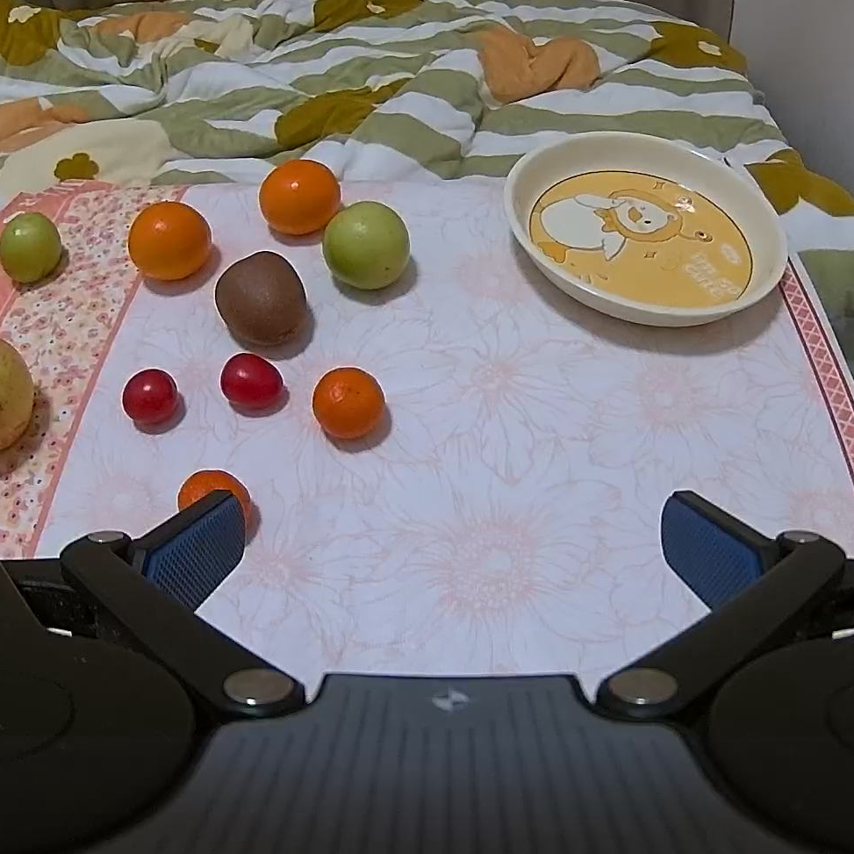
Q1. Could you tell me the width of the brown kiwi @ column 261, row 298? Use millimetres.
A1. 52 millimetres

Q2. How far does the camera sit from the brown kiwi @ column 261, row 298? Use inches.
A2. 14 inches

